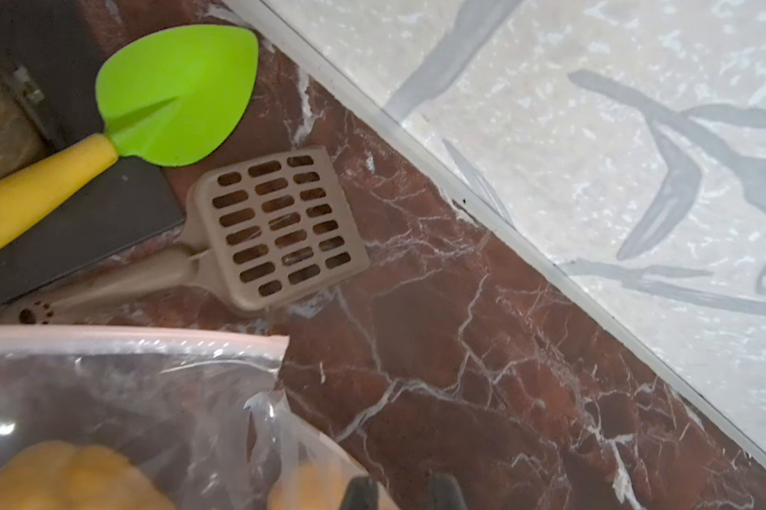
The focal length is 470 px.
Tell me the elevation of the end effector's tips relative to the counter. 20.8 centimeters
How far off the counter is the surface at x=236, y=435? 1.6 centimeters
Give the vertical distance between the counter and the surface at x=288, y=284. 2.5 centimeters
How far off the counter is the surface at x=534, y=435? 0.0 centimeters
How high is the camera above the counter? 30.1 centimeters
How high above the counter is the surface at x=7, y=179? 3.5 centimeters
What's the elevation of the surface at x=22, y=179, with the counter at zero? 3.5 centimeters
